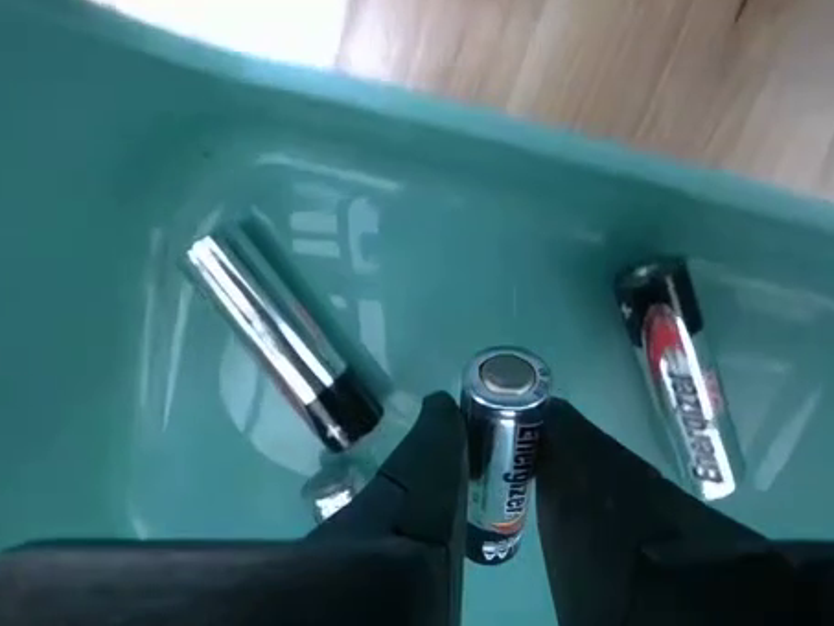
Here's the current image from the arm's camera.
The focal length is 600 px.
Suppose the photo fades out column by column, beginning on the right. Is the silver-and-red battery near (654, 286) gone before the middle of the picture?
yes
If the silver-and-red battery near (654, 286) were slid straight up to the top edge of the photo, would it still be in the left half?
no
